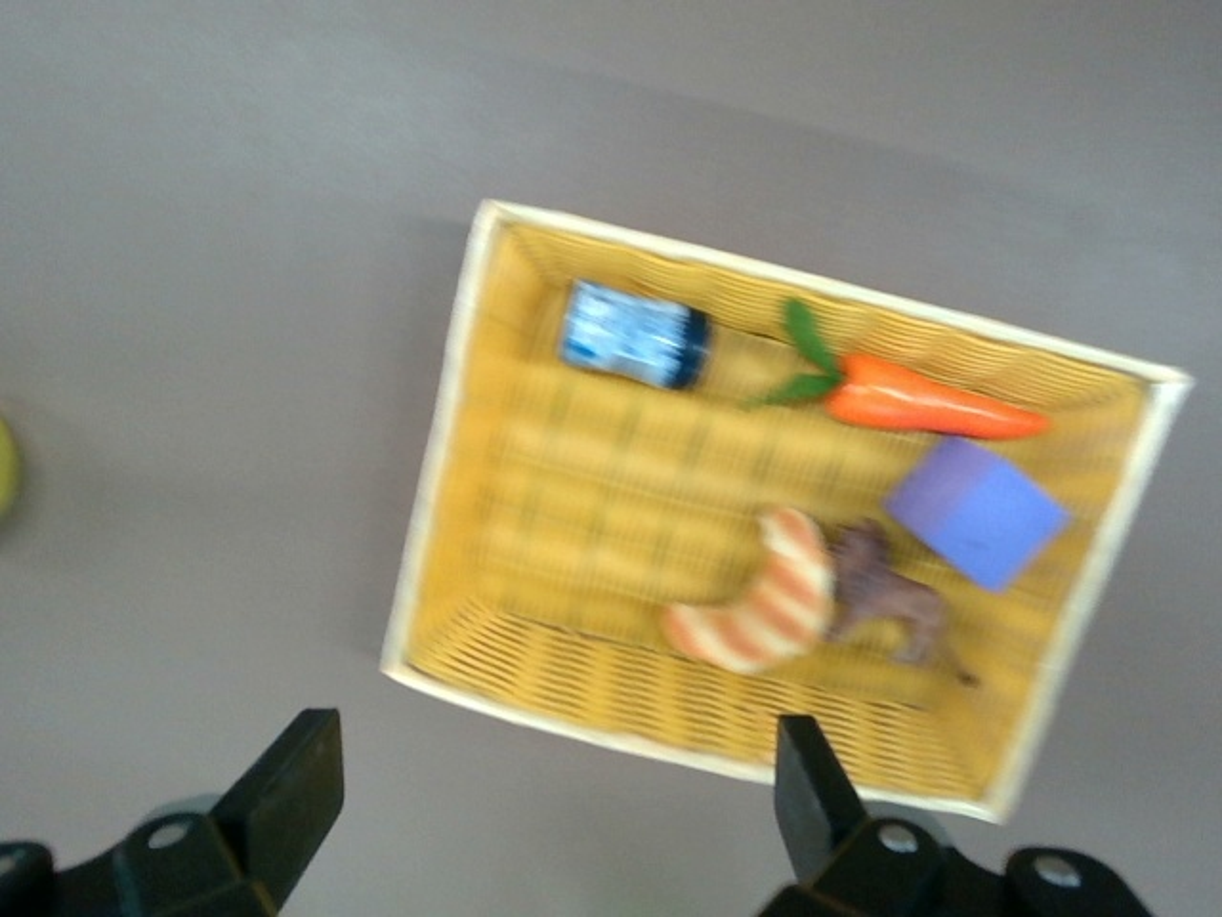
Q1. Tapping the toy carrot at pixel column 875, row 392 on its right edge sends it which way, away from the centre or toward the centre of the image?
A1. Toward the centre.

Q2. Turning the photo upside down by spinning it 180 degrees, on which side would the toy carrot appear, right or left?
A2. Left.

